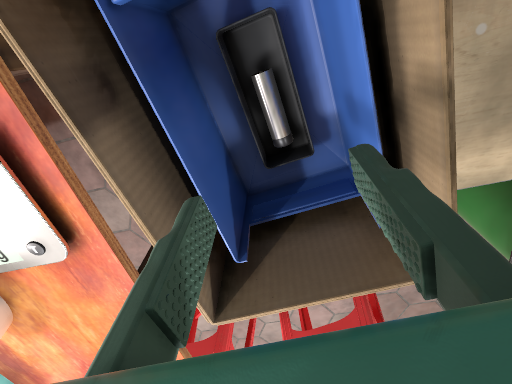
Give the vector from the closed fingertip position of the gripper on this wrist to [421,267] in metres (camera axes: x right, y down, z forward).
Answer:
(0.033, 0.023, -0.074)

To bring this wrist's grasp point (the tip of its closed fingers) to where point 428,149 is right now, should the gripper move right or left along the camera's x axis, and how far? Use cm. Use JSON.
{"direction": "right", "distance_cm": 10.5}

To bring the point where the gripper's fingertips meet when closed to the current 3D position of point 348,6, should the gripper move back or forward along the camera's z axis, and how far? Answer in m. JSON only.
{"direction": "forward", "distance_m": 0.028}

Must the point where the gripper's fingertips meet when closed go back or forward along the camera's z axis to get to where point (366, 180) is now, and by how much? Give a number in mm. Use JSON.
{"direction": "back", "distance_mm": 37}

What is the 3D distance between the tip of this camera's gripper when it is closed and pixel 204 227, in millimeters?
43

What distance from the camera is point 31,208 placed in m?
0.260

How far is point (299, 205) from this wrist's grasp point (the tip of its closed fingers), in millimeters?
166

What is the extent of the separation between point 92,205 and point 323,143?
0.270 meters

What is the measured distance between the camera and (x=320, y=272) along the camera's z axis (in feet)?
0.838

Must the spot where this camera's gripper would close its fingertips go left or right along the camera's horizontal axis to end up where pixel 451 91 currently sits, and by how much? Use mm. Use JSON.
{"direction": "right", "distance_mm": 94}

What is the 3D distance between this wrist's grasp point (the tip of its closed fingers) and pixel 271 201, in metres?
0.190

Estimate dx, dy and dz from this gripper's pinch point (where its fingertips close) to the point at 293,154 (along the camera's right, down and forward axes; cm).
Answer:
(3.3, -4.1, 17.2)

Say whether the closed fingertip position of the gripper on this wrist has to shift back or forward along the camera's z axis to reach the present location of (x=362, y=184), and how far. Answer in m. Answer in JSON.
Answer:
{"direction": "back", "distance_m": 0.030}

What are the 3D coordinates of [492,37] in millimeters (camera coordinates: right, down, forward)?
(282, -184, 325)

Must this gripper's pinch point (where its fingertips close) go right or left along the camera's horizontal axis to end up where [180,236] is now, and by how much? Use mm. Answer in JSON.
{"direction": "left", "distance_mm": 43}

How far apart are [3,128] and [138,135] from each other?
12.7cm

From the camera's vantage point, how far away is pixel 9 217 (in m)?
0.266

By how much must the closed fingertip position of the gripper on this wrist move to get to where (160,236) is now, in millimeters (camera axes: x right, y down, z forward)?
(-85, 38, 66)

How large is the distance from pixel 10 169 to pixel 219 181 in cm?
18.7

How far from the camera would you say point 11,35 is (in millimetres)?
140
